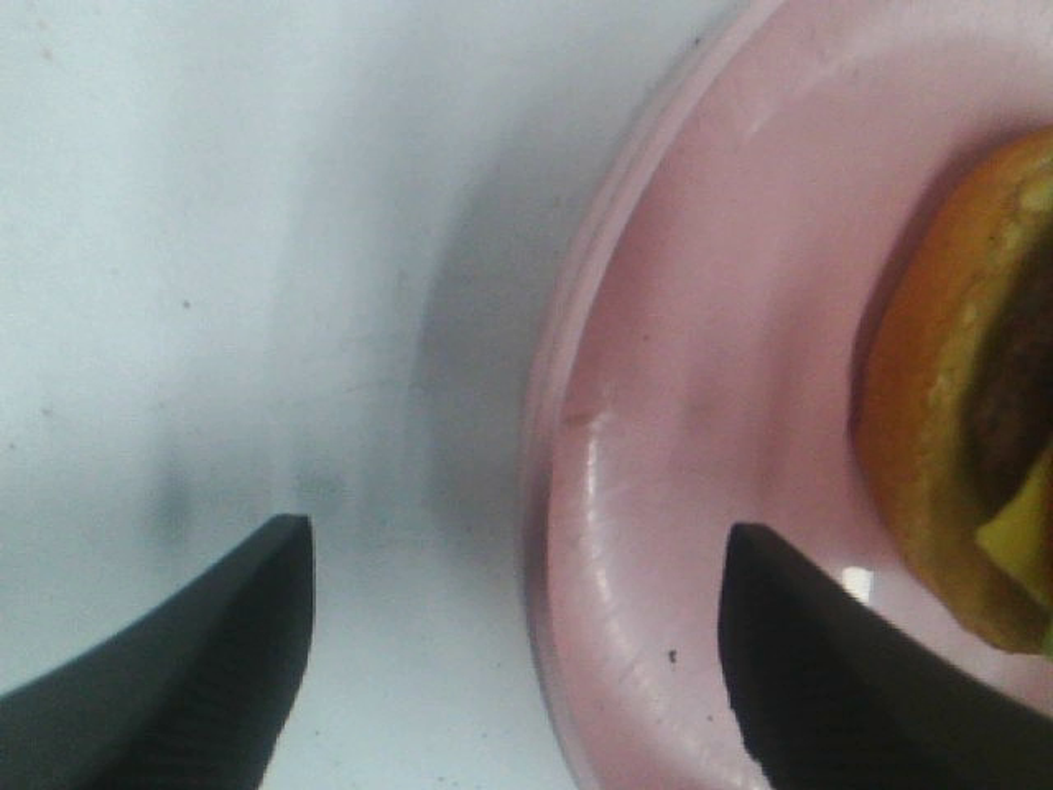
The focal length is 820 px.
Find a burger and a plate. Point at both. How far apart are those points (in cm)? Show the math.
Burger: pixel (963, 413), depth ≈ 13.4 cm
Plate: pixel (691, 413), depth ≈ 14.4 cm
Difference in the image plane ≈ 4.2 cm
Depth difference = 14.4 - 13.4 = 1.0 cm
Distance = √(difference in the image plane² + depth difference²) = √(4.2² + 1.0²) = 4.3 cm
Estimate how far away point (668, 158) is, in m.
0.136
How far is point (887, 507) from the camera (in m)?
0.142
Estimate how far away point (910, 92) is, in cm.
14.9
